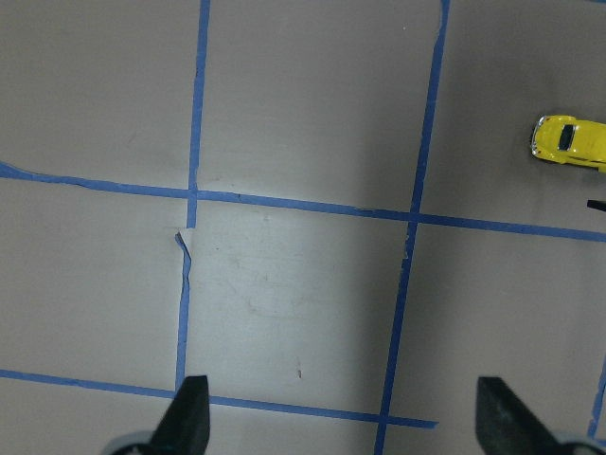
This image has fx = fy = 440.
**does the surface at [390, 149] sit further than 88 cm away from the lens
True or false?**
False

**What depth does the camera see the surface at [145, 299] at? Use cm. Reply in plain English.**
The range from the camera to the surface at [145, 299] is 50.2 cm.

**Estimate the distance from the camera to the surface at [379, 436]. Use cm. Reply in plain English.**
The camera is separated from the surface at [379, 436] by 51.8 cm.

**What is the distance between the surface at [6, 371] and the surface at [98, 138], measured point to point? Use cm. Reply in plain English.**
The segment joining the surface at [6, 371] and the surface at [98, 138] has a length of 30.2 cm.

**Work out how far the surface at [98, 138] is from the camera's viewpoint. Use cm. Reply in plain English.**
Seen from the camera, the surface at [98, 138] lies at a depth of 47.5 cm.

**What's the straight distance from the surface at [379, 436] over to the surface at [145, 299]? Use cm. Reply in plain English.**
The distance from the surface at [379, 436] to the surface at [145, 299] is 31.7 cm.

